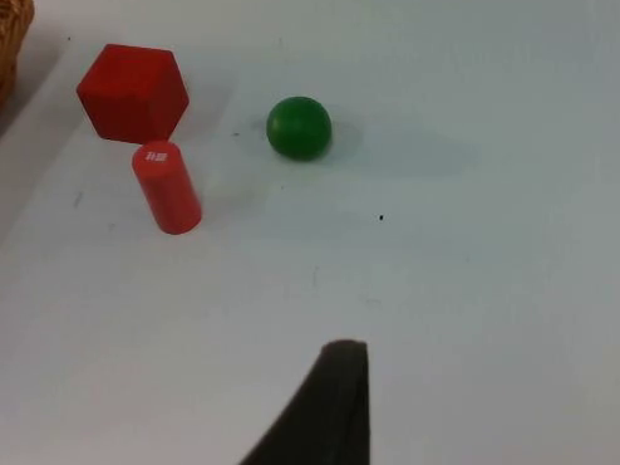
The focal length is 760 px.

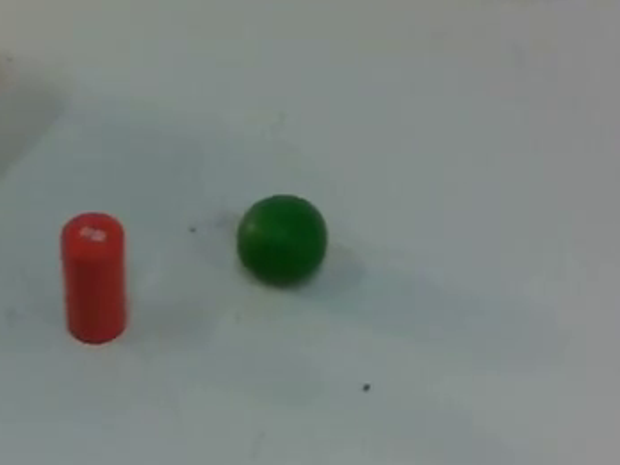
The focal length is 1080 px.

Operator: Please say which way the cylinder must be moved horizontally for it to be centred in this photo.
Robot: right
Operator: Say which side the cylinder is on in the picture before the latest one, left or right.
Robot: left
